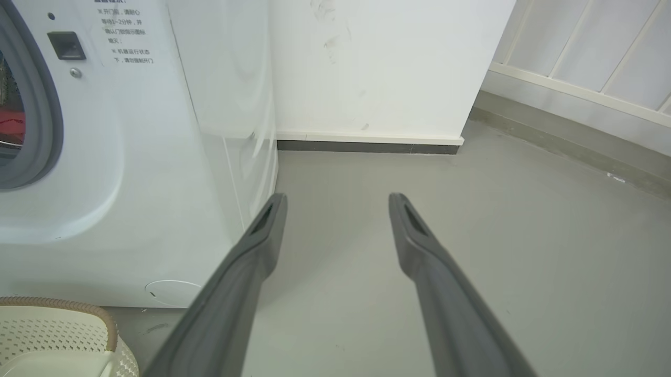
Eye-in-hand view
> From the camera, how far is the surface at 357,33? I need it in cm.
72.1
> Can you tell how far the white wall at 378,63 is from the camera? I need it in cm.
77.4
